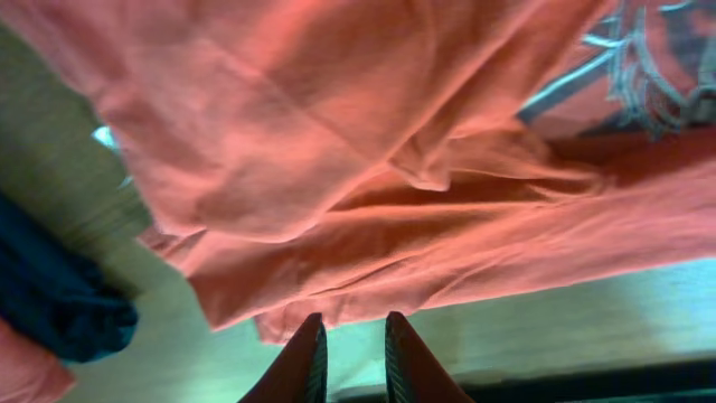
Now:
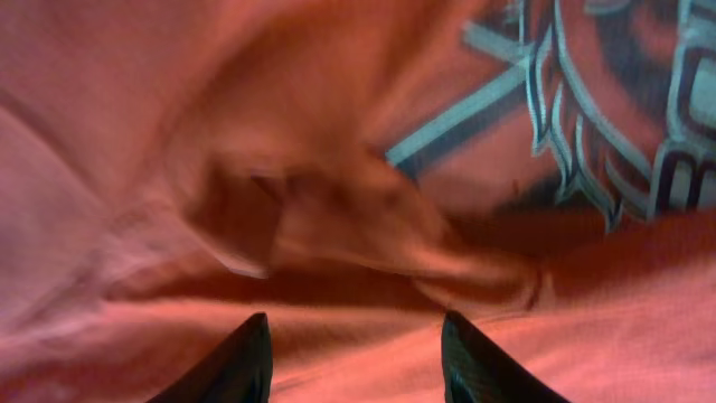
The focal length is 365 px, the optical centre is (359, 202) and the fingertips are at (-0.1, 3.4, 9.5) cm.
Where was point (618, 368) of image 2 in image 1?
[643, 219]
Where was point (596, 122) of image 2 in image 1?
[655, 79]
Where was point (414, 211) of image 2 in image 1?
[531, 143]
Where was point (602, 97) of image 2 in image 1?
[662, 64]
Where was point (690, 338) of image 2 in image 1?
[693, 197]
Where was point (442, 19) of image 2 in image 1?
[578, 28]
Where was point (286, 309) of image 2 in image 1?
[445, 206]
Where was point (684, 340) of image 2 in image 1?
[688, 199]
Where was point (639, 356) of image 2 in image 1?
[657, 211]
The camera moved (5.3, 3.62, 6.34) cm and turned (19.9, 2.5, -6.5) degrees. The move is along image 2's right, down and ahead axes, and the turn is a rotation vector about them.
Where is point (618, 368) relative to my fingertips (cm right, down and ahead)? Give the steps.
Same point in image 1: (643, 219)
Lens distortion: small, but the point shifts too little to triangulate reliably
Depth ≈ 10.8 cm
Right of the camera ≈ 7.8 cm
Down from the camera ≈ 5.0 cm
Offset = (right, down, depth) − fingertips = (7.8, 5.0, 10.8) − (-0.1, 3.4, 9.5) = (7.9, 1.6, 1.3) cm
Would the fingertips close on that exact spot? no
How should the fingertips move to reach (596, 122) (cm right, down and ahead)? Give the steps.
Same point in image 1: (655, 79)
Lens distortion: small
Corrected for the turn = (655, 79) rotated by (-19.9, -2.5, 6.5) degrees = (623, 242)
Disparity in y = 242 − 122 = 120 px
Pixels from centre = 242 − 202 = 40 px
Depth = (focal length × move down − pixels from centre × move ahead) / disparity = (365 × 3.62 − 40 × 6.34) / 120 = (1321.3 − 253.6) / 120 = 1067.7 / 120 = 8.9 cm
Right of the camera = (x − centre x) × depth / focal length = (596 − 359) × 8.9 / 365 = 5.8 cm
Down from the camera = (y − centre y) × depth / focal length = (122 − 202) × 8.9 / 365 = -2.0 cm
Offset = (right, down, depth) − fingertips = (5.8, -2.0, 8.9) − (-0.1, 3.4, 9.5) = (5.9, -5.4, -0.6) cm
Would the fingertips close on that exact spot? no
